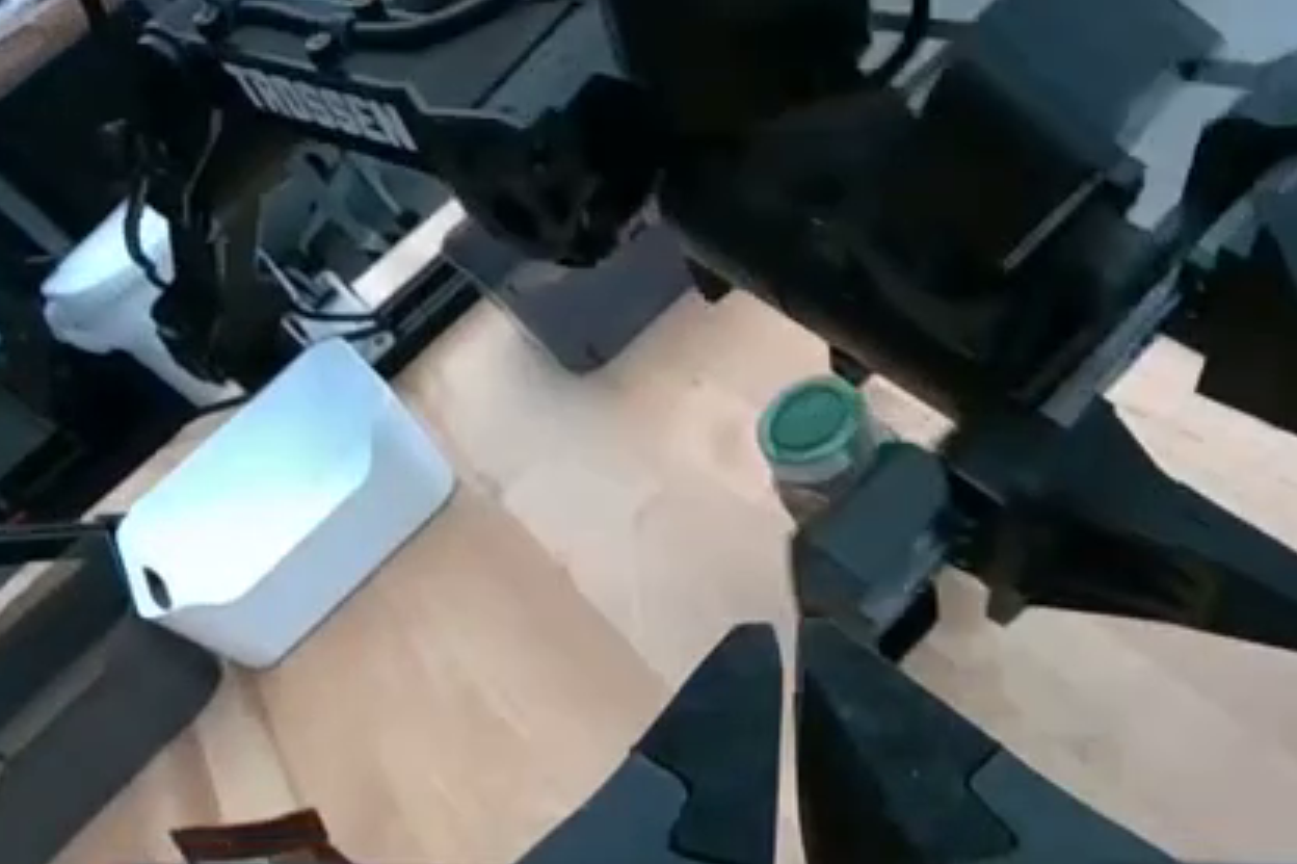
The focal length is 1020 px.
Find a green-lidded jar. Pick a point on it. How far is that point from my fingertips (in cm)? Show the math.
Where the fingertips would meet: pixel (781, 660), depth ≈ 10.9 cm
Green-lidded jar: pixel (821, 435), depth ≈ 37.8 cm
Ahead = object depth - fingertip depth = 37.8 - 10.9 = 26.9 cm
Right of the fingertips ≈ 4.1 cm
Down from the fingertips ≈ -3.8 cm
Total distance = √(ahead² + right² + down²) = √(26.9² + 4.1² + (-3.8)²) = 27.5 cm
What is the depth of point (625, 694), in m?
0.487
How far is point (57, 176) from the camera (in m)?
2.518
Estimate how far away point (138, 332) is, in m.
2.113
